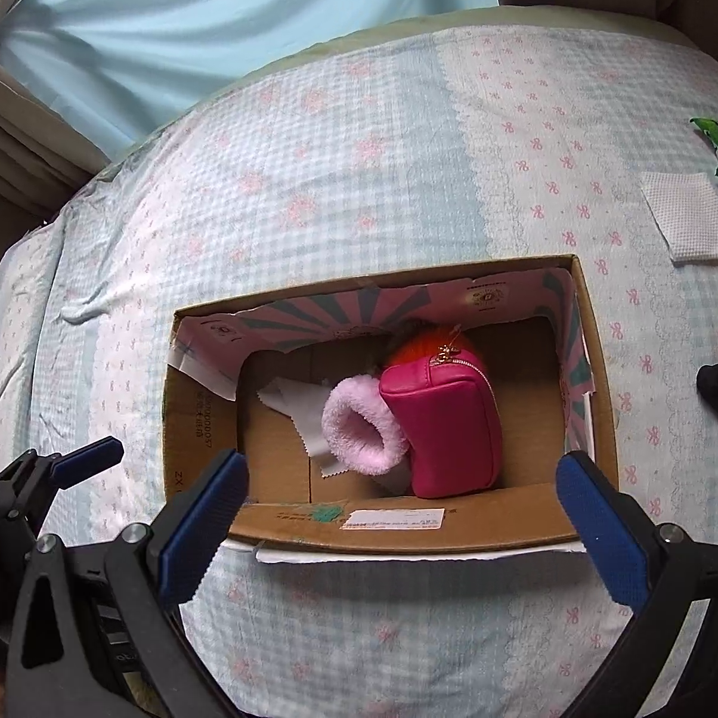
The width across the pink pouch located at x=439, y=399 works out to 6.1 cm.
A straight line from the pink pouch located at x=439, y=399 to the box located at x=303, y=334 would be 14.7 cm long.
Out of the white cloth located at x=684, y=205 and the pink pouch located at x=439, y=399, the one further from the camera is the white cloth.
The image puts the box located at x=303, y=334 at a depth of 31.0 cm.
